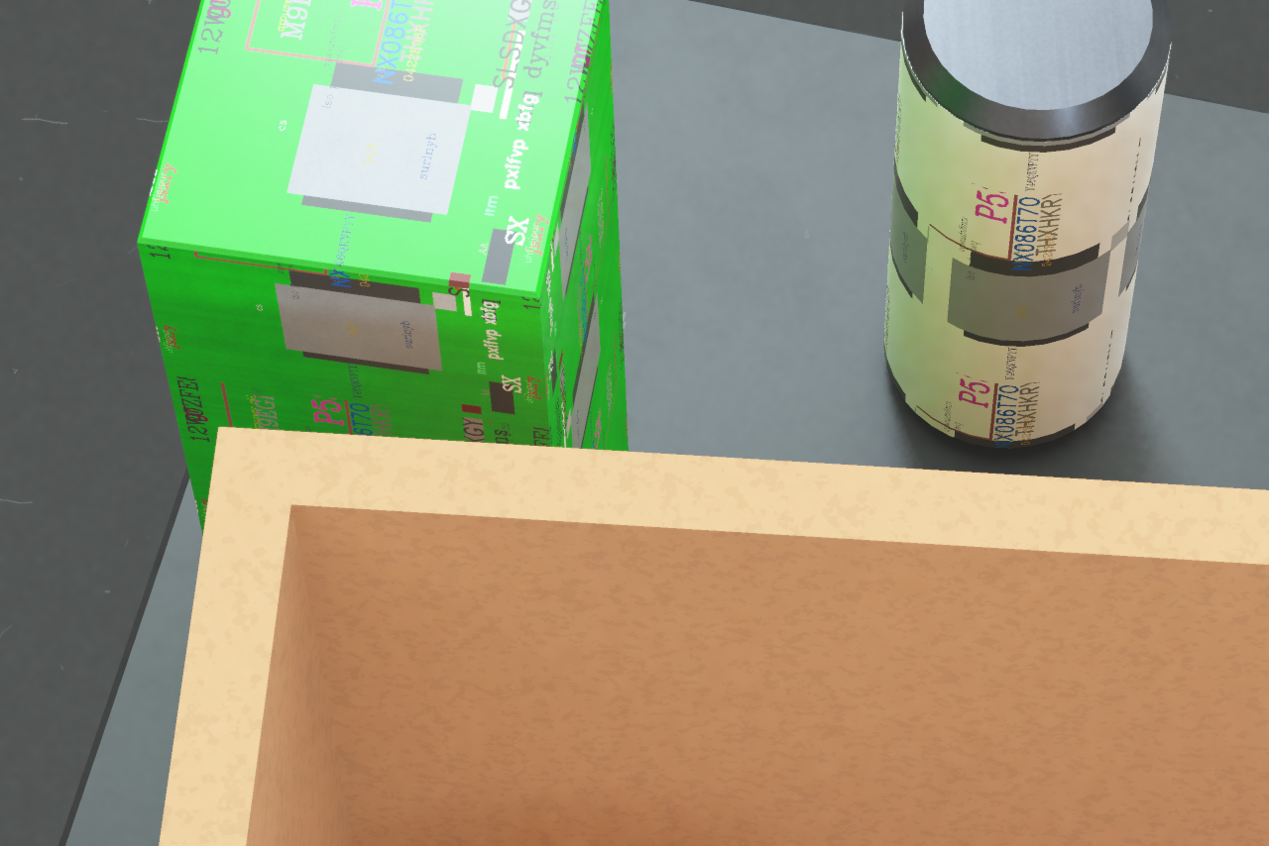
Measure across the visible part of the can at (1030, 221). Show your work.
Real size ≈ 5.2 cm
Endpoints: (891, 213), (1142, 228)
Apparent size = √((1142 − 891)² + (228 − 213)²) = 251 px
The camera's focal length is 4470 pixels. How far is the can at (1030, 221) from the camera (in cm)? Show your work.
Depth = focal length × real size / apparent size = 4470 × 5.2 / 251 = 92.6 cm
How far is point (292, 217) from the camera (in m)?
0.771
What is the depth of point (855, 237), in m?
1.010
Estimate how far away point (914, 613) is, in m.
0.746
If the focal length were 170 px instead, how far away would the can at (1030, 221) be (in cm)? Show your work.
Depth = focal length × real size / apparent size = 170 × 5.2 / 251 = 3.5 cm
